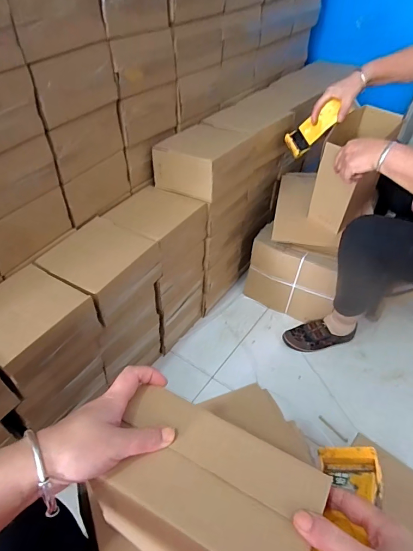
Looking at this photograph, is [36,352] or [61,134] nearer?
[36,352]

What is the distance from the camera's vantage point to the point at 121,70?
0.785m

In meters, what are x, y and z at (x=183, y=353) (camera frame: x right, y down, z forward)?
(-0.072, 0.247, 1.083)

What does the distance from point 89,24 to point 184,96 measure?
1.062 ft

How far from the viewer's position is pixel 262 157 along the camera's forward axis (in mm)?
1056

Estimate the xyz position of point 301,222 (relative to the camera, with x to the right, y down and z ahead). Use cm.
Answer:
(26.8, -14.5, 106.7)

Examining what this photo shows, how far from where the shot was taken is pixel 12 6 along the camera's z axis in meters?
0.563

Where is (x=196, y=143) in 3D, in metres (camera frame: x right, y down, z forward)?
(-0.033, -0.369, 1.062)

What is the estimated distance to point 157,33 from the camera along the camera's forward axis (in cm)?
83.5

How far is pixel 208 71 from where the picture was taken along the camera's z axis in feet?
3.379

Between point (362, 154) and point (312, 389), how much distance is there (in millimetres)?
613

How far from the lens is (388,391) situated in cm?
105.0

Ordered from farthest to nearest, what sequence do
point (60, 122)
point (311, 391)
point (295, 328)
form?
1. point (295, 328)
2. point (311, 391)
3. point (60, 122)

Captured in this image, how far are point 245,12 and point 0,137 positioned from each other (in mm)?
793

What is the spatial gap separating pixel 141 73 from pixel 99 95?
136 mm

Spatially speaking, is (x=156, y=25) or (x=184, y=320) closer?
(x=156, y=25)

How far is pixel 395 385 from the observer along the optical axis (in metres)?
1.062

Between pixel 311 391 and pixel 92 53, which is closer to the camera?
pixel 92 53

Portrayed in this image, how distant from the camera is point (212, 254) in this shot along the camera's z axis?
3.422ft

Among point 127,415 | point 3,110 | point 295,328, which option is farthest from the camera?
point 295,328

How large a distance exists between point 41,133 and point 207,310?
0.727m

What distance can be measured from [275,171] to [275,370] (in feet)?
2.000

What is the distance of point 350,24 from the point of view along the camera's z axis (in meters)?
1.438
